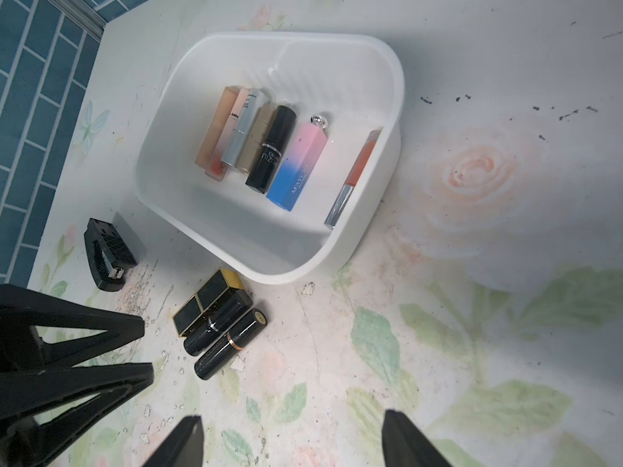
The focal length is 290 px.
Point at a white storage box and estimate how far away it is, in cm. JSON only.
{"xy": [322, 72], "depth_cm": 23.3}
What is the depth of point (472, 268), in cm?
18.7
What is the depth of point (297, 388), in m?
0.23
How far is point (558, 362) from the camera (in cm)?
15.8
